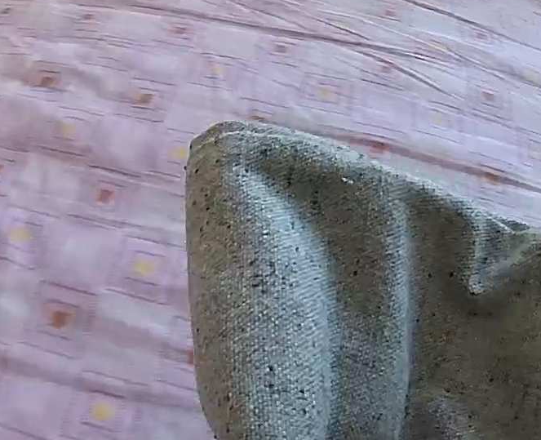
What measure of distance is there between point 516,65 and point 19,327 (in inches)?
17.12

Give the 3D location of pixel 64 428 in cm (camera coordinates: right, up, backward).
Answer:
(-10.8, -10.5, -28.8)

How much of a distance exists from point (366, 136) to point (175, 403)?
8.78 inches

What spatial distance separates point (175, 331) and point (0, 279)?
112 millimetres

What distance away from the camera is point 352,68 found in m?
0.46

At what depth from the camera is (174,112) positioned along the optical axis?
0.42m

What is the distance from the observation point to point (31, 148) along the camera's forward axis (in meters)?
0.39

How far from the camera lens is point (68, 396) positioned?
0.979 ft

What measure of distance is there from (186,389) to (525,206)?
256 millimetres

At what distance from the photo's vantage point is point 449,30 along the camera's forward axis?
503mm

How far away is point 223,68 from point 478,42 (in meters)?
0.22

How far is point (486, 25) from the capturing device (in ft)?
1.69

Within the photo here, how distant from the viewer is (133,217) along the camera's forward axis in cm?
36.6

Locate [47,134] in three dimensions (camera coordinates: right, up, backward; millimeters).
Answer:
(-153, 63, -399)

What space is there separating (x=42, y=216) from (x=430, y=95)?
292 millimetres

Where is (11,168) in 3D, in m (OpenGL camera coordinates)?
(-0.173, 0.039, -0.382)

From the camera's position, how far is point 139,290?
1.107 feet

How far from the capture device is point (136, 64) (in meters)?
0.45
